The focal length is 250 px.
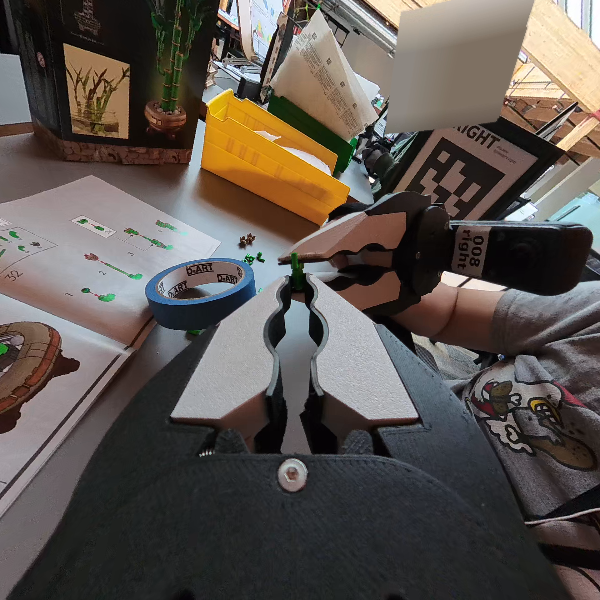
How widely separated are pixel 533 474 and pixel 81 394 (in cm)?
40.0

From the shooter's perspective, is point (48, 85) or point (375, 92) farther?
point (375, 92)

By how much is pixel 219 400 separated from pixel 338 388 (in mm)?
33

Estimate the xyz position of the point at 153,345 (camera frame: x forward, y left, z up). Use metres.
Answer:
(0.221, 0.129, -0.040)

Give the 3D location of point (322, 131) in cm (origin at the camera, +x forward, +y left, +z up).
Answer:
(73.1, -6.4, 48.9)

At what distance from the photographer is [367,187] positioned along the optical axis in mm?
956

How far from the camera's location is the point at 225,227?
388mm

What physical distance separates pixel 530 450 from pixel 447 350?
194.1 centimetres

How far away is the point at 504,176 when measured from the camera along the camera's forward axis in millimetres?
510

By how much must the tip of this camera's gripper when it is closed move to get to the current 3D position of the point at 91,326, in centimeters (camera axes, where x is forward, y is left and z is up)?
(5.2, 16.9, -3.6)

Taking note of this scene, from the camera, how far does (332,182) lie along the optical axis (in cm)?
47.9

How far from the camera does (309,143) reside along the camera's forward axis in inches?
23.86

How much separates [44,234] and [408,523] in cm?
33.6

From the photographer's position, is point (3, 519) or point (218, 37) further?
point (218, 37)

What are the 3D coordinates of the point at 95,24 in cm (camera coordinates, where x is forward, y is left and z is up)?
(25.5, 20.7, 27.9)

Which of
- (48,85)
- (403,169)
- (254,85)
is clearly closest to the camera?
(48,85)

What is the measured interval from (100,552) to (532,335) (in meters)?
0.45

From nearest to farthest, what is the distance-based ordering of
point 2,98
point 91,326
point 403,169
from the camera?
point 91,326
point 2,98
point 403,169

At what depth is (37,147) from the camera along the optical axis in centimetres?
30.4

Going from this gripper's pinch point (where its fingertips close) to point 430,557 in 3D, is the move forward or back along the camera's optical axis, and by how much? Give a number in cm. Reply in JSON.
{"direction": "back", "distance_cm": 11.2}

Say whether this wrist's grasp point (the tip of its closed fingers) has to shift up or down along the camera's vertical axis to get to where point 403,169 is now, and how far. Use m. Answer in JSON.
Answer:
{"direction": "up", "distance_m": 0.300}

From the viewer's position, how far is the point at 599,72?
13.697ft

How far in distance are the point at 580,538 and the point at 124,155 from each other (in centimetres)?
64.7

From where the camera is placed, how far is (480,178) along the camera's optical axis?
1.746 ft

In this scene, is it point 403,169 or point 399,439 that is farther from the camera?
point 403,169

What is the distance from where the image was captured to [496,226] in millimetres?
179

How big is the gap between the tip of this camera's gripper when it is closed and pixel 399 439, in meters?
0.11
